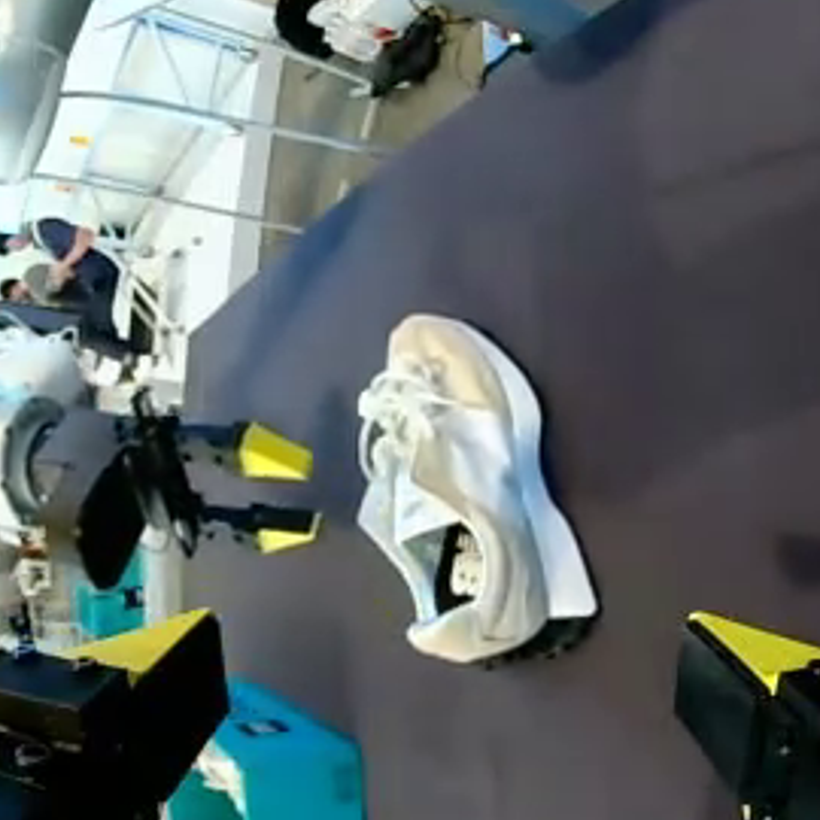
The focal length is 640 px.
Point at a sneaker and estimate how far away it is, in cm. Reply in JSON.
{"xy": [463, 511], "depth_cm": 40.1}
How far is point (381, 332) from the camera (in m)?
0.67
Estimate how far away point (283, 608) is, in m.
0.78
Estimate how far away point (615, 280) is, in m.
0.44
